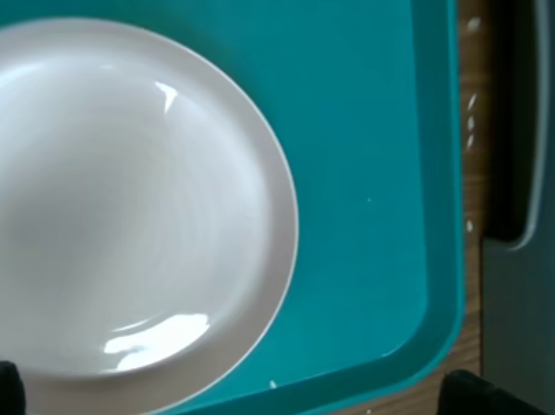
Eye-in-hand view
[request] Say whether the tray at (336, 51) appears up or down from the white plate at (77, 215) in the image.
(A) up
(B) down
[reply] (A) up
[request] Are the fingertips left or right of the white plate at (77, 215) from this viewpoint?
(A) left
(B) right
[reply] (B) right
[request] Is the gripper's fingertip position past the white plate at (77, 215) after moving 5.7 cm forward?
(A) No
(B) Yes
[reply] (A) No
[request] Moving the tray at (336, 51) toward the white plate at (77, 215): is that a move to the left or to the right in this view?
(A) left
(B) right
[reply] (A) left
